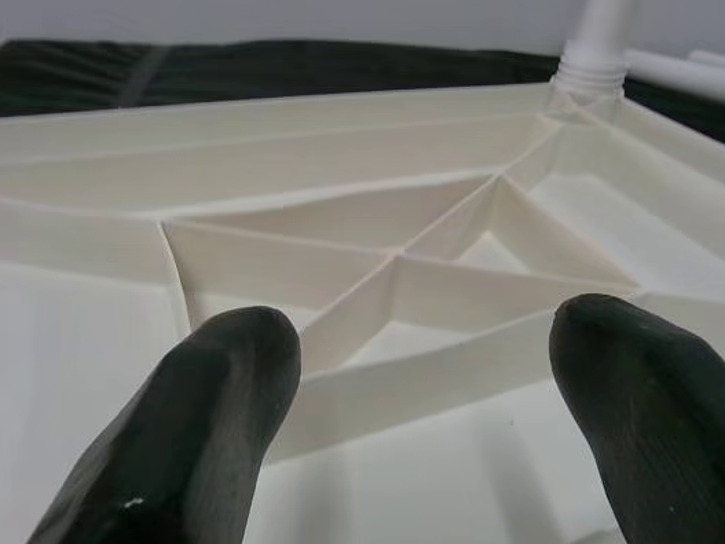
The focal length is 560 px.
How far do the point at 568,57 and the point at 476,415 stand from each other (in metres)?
0.32

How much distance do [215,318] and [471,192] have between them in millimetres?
218

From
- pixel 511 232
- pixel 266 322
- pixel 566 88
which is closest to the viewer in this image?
pixel 266 322

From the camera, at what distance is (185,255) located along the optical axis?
22.1 centimetres

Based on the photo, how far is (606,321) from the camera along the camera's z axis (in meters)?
0.09

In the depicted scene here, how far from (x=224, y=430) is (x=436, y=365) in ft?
0.39

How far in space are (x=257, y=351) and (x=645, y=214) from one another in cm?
30.8

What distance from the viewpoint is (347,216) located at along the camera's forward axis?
0.26m

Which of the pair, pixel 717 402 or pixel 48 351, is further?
pixel 48 351

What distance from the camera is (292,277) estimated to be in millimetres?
216

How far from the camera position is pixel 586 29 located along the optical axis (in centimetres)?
39.4

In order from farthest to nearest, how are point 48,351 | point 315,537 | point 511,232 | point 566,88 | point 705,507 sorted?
point 566,88 > point 511,232 > point 48,351 > point 315,537 > point 705,507

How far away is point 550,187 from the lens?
341 millimetres

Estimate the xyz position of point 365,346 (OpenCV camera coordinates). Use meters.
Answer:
(0.001, 0.027, 0.206)

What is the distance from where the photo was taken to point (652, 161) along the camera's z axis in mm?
343

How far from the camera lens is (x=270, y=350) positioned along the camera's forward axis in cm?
9.1

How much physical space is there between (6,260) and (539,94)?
0.35 metres

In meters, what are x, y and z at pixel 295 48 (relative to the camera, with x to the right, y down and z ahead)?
(-0.064, -0.213, 0.536)

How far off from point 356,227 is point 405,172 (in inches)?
3.11

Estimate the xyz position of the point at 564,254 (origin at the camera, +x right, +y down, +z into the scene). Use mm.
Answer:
(94, -8, 255)

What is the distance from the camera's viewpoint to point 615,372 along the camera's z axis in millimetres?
80

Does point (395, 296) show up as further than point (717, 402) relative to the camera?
Yes

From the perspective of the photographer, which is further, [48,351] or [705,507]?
[48,351]
